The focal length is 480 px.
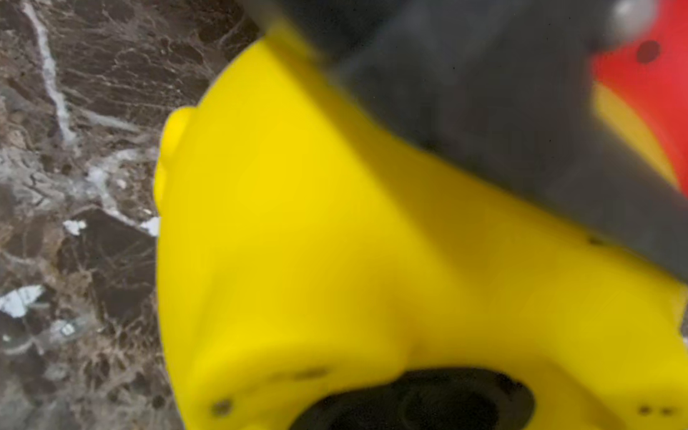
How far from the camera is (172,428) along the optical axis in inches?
5.27

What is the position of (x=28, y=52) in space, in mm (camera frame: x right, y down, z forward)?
(-118, -58, 206)

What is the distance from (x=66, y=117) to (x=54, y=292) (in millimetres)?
68

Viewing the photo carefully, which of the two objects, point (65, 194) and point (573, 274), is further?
point (65, 194)

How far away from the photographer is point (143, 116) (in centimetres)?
19.7

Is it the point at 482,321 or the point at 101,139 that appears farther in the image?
the point at 101,139

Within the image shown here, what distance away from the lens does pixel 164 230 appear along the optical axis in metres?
0.087

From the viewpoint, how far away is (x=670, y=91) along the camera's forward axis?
0.452ft

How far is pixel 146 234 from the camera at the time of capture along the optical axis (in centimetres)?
16.6

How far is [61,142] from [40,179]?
0.016m

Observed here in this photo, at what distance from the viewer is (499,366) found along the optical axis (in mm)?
69

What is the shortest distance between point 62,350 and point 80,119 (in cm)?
8.5

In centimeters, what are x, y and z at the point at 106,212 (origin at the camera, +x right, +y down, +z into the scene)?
(-7.4, -0.1, 16.9)

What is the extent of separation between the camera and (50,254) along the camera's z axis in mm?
157

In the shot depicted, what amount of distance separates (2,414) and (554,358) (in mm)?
132

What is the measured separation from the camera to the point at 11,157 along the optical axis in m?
0.176

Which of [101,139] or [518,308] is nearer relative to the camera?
[518,308]
